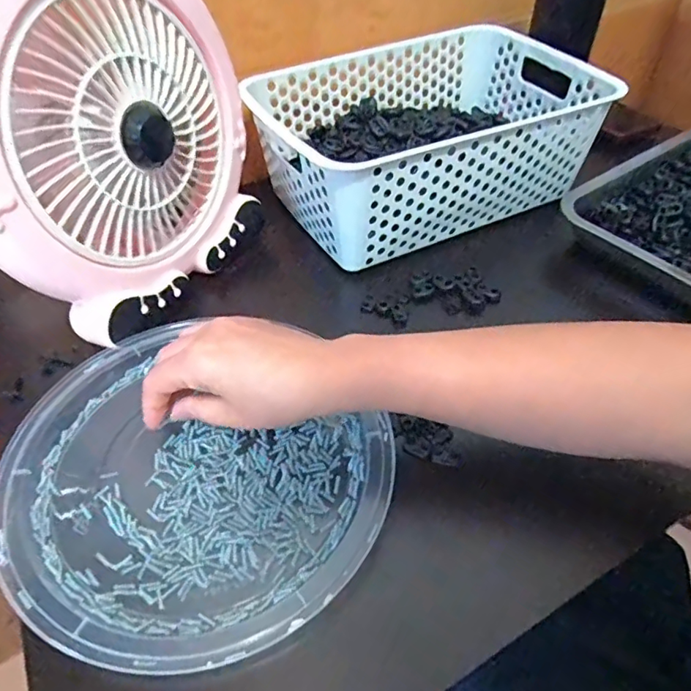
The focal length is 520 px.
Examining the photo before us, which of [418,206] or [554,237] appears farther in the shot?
[554,237]

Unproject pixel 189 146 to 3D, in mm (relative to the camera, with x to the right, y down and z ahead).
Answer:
(-126, -161, 423)

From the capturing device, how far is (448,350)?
0.967 feet

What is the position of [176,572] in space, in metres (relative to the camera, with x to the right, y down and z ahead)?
(-0.094, 0.126, 0.291)

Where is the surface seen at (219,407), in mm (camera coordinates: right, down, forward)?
(-75, 37, 311)

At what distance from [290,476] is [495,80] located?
1.753ft

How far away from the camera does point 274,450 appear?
0.344 m

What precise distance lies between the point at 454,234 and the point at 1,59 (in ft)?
1.216

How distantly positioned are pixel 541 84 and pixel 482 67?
0.079 metres

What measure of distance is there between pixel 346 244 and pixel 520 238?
199 millimetres

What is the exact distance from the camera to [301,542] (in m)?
0.302

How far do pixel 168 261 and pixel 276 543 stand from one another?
0.823 feet

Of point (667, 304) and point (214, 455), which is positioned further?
point (667, 304)

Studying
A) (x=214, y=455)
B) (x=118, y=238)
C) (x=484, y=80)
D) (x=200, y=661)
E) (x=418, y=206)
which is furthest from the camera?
(x=484, y=80)

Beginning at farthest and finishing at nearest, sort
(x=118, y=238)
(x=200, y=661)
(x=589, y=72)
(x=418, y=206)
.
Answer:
(x=589, y=72) > (x=418, y=206) > (x=118, y=238) > (x=200, y=661)

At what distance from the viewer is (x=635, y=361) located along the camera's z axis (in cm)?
26.9

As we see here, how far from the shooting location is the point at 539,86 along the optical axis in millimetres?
579

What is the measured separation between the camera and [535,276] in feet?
1.737

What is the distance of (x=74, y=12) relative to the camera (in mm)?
332

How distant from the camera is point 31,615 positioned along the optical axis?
268mm

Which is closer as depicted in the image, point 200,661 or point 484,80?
point 200,661

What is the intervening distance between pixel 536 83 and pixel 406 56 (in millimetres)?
147

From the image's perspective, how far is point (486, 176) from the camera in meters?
0.460
